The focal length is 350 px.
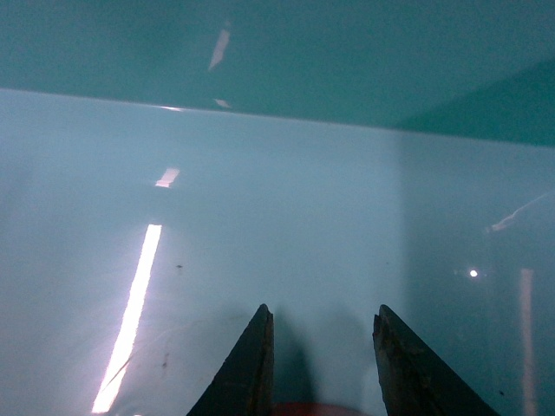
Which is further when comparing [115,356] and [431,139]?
[431,139]

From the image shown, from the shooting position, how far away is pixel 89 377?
0.327 ft

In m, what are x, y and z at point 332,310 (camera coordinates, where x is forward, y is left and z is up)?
(0.106, -0.015, -0.029)

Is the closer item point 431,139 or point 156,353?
point 156,353

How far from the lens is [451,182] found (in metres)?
0.12

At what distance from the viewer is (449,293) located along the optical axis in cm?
10.9

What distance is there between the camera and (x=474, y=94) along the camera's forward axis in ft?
0.35

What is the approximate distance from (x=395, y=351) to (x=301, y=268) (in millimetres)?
38

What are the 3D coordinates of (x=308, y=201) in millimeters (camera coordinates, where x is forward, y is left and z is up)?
(117, -9, 5)

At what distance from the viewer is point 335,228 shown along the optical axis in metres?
0.11

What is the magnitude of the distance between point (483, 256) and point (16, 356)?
5.84 inches

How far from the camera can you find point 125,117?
0.13 m

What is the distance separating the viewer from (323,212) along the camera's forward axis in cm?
11.6

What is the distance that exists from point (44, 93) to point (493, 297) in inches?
6.81

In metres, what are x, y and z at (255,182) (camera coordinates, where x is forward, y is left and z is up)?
(0.119, 0.009, 0.011)

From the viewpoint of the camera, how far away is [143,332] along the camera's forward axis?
0.11m

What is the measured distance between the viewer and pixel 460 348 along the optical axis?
0.10m

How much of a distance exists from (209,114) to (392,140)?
0.218 ft

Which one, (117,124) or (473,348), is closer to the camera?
(473,348)

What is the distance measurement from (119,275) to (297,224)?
0.06 meters
